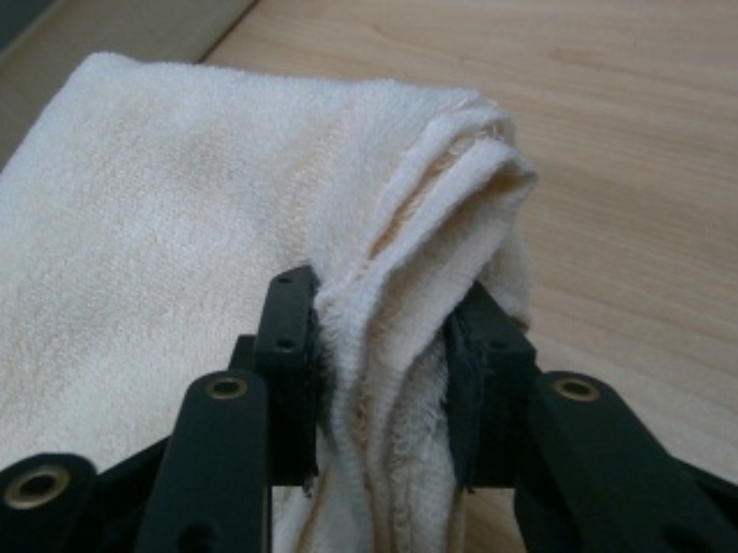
Now determine: point (204, 31) or point (550, 261), which is farther from the camera? point (204, 31)
So how far away from us is point (291, 388) in this picture (m)? Leave out the unit. 0.071
Depth estimate for point (614, 203), please. Measure in m. Leave out the unit. 0.168
For point (111, 49) and point (14, 263), whose distance to the camera is larger? point (111, 49)
